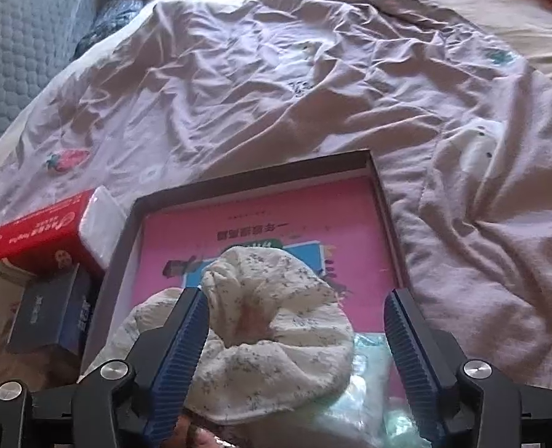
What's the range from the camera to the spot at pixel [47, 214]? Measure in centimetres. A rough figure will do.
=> The camera is separated from the spot at pixel [47, 214] by 31 centimetres.
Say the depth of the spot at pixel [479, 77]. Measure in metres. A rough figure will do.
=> In camera coordinates, the spot at pixel [479, 77] has a depth of 0.37 metres.
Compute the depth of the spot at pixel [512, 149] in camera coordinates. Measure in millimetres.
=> Looking through the camera, the spot at pixel [512, 149] is about 280 millimetres away.
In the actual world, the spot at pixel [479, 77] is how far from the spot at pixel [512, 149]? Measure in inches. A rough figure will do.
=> The spot at pixel [479, 77] and the spot at pixel [512, 149] are 6 inches apart.
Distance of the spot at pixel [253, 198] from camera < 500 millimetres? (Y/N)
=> Y.
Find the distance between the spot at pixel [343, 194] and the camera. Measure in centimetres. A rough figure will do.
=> From where the picture was taken, the spot at pixel [343, 194] is about 31 centimetres away.
